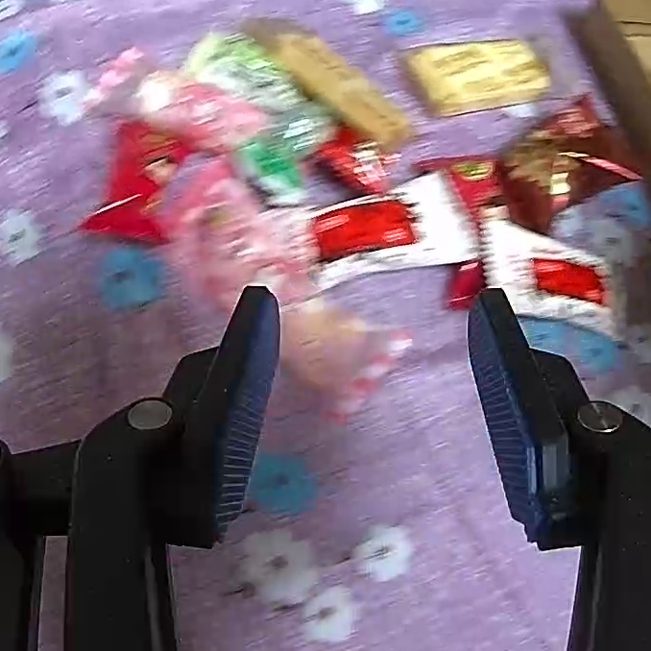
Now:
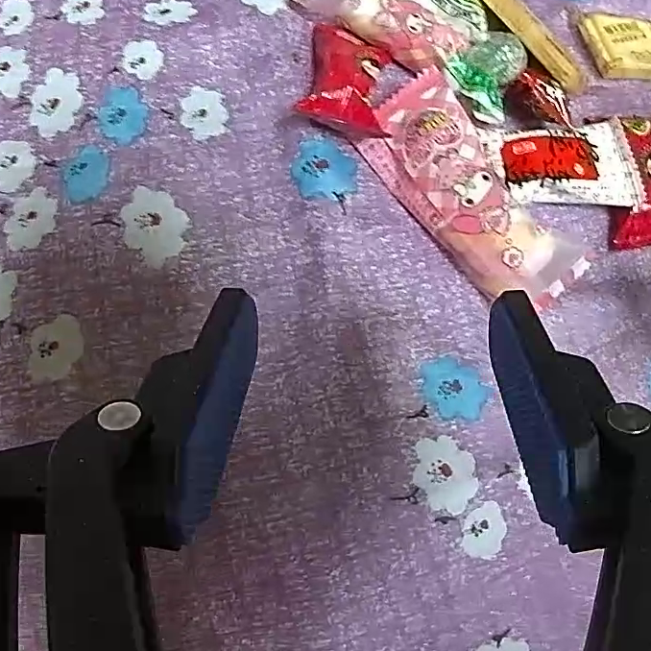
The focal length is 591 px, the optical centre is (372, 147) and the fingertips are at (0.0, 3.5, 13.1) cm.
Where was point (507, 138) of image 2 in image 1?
[314, 215]
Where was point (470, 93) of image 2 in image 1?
[263, 178]
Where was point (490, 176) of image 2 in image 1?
[286, 267]
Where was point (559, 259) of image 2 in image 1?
[371, 342]
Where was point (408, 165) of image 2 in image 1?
[202, 266]
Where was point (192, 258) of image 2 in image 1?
[19, 381]
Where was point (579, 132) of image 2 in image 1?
[395, 192]
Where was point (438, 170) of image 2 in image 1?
[228, 269]
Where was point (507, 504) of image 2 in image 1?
[355, 587]
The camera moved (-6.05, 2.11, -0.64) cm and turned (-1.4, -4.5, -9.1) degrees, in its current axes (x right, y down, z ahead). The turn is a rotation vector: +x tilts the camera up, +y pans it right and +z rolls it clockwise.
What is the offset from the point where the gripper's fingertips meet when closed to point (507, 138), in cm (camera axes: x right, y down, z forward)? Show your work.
Match in image 1: (314, 215)
Lens distortion: small
Without the rotation = (314, 215) rotated by (1.4, 4.5, 9.1) degrees = (352, 194)
Disparity in x = 352 - 507 = -155 px
Pixels from centre = 352 - 372 = -20 px
Depth = (focal length * move right - pixels from centre * move ahead) / disparity = (591 * (-6.05) - (-20) * (-0.64)) / (-155) = (-3575.55 - 12.8) / (-155) = -3588.35 / (-155) = 23.2 cm
Right of the camera = (x - centre x) * depth / focal length = (507 - 372) * 23.2 / 591 = 5.3 cm
Down from the camera = (y - centre y) * depth / focal length = (138 - 147) * 23.2 / 591 = -0.4 cm
From the fingertips = (right, down, depth) - fingertips = (5.3, -0.4, 23.2) - (0.0, 3.5, 13.1) = (5.3, -3.9, 10.1) cm
Would closing now pinch that exact spot? no
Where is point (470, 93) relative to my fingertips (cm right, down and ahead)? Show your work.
Match in image 1: (263, 178)
Lens distortion: small
Without the rotation = (263, 178) rotated by (1.4, 4.5, 9.1) degrees = (308, 150)
Disparity in x = 308 - 470 = -162 px
Pixels from centre = 308 - 372 = -64 px
Depth = (focal length * move right - pixels from centre * move ahead) / disparity = (591 * (-6.05) - (-64) * (-0.64)) / (-162) = (-3575.55 - 40.96) / (-162) = -3616.51 / (-162) = 22.3 cm
Right of the camera = (x - centre x) * depth / focal length = (470 - 372) * 22.3 / 591 = 3.7 cm
Down from the camera = (y - centre y) * depth / focal length = (93 - 147) * 22.3 / 591 = -2.0 cm
From the fingertips = (right, down, depth) - fingertips = (3.7, -2.0, 22.3) - (0.0, 3.5, 13.1) = (3.7, -5.5, 9.2) cm
Would closing now pinch that exact spot? no
